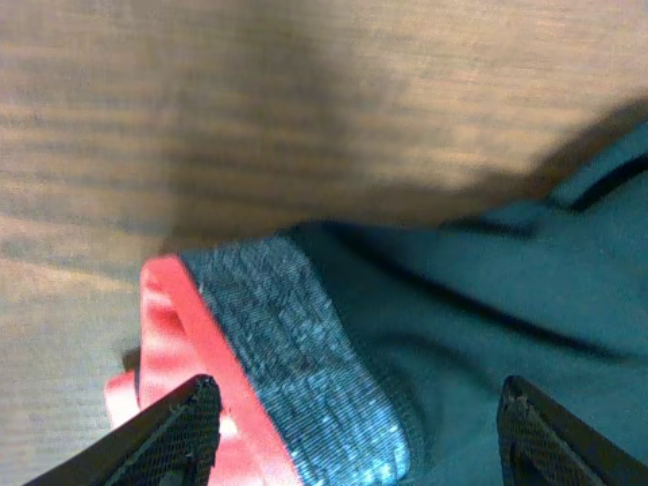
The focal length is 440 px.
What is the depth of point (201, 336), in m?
0.13
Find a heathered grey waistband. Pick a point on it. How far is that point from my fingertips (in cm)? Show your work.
Where the fingertips would meet: pixel (348, 399), depth ≈ 9.5 cm
Heathered grey waistband: pixel (317, 390), depth ≈ 13.3 cm
Ahead = object depth - fingertip depth = 13.3 - 9.5 = 3.8 cm
Right of the fingertips ≈ -1.0 cm
Down from the fingertips ≈ 1.1 cm
Distance = sqrt(ahead^2 + right^2 + down^2) = sqrt(3.8^2 + (-1.0)^2 + 1.1^2) = 4.1 cm
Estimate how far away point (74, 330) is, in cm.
15.9
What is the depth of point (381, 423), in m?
0.14
